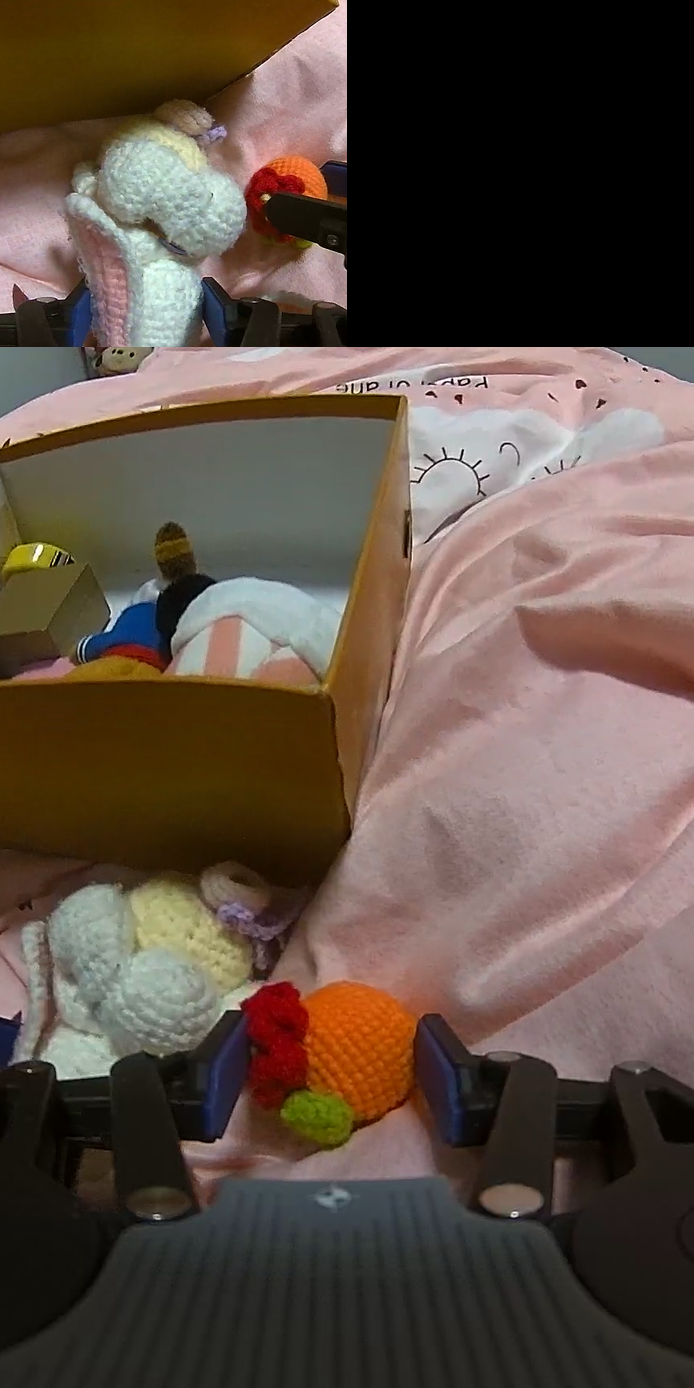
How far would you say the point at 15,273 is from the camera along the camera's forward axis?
147 millimetres

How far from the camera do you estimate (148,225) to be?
0.414 feet

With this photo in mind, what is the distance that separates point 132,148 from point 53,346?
0.250 feet

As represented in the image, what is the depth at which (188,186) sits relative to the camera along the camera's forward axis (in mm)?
126

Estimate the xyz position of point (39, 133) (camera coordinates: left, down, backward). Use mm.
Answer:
(67, -21, -166)

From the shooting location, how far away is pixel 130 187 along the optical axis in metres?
0.120

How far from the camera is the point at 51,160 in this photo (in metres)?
0.166

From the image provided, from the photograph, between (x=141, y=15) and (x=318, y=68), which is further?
(x=318, y=68)

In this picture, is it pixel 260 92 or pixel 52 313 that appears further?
pixel 260 92

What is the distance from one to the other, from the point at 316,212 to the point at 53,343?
0.349ft

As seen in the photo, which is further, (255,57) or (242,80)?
(242,80)

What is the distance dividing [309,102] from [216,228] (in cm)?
9.3

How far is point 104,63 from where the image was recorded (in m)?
0.127

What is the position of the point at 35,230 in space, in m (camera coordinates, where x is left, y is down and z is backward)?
(0.065, 0.026, -0.153)

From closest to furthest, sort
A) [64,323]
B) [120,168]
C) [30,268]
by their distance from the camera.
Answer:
[64,323]
[120,168]
[30,268]

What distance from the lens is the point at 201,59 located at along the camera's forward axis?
0.148 m

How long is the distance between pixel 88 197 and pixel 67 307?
0.133 ft

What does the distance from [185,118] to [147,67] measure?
3.1cm

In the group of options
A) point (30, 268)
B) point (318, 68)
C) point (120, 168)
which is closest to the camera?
point (120, 168)

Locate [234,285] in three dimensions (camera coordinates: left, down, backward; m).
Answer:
(-0.033, 0.058, -0.174)

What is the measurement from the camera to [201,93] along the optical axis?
0.604 ft

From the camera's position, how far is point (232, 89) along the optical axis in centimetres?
18.4
